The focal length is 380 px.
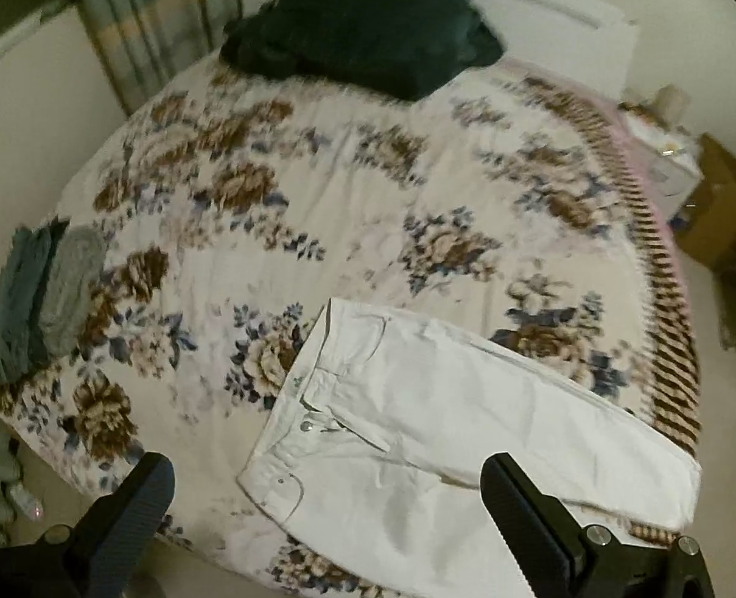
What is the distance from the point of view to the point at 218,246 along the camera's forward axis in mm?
679

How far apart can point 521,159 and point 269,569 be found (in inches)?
41.27

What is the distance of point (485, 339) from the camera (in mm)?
609

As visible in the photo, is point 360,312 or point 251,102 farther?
point 251,102

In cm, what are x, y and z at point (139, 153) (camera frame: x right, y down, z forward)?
(-60.2, -41.9, 82.7)

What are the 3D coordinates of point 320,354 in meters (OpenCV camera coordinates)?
(-0.075, 0.088, 0.582)

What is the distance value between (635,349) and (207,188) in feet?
3.157

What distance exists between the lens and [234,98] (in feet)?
3.139

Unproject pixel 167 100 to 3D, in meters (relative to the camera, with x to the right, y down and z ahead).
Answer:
(-0.622, -0.676, 0.970)

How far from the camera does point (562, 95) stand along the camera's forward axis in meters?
1.139

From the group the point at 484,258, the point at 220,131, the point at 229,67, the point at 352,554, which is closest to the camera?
the point at 352,554

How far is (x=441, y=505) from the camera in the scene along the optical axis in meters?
0.485

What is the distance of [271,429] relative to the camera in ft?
1.713

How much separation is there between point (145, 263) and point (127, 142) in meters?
0.505

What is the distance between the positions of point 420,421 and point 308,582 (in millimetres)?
305

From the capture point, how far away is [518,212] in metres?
0.773

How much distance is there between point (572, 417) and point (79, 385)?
884mm

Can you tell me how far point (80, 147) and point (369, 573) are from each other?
1.508 meters

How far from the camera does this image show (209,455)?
50.2 cm

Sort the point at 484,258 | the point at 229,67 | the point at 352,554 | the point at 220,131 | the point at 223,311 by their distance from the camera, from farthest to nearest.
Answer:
the point at 229,67 > the point at 220,131 > the point at 484,258 > the point at 223,311 > the point at 352,554

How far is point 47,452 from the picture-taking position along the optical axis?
0.475 meters

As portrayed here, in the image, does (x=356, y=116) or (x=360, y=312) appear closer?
(x=360, y=312)

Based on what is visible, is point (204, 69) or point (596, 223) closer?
point (596, 223)
